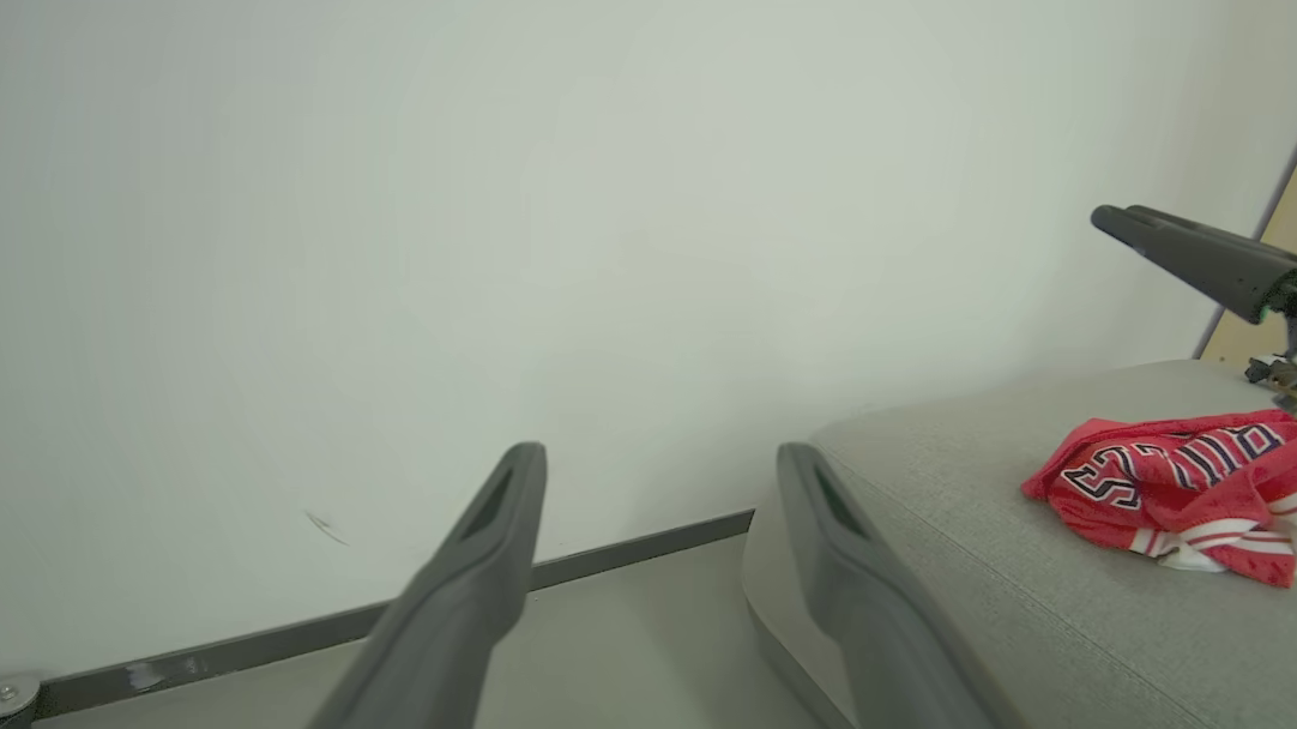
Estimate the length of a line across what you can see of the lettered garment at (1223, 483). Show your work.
Physical size ~ 12.0 cm
Opposite edges: (1219, 415), (1229, 571)
Size in pixels = sqrt((1229 - 1219)**2 + (571 - 415)**2) = 156 px
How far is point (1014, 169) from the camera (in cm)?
92.8
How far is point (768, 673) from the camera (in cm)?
76.5
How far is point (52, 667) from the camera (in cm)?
56.5
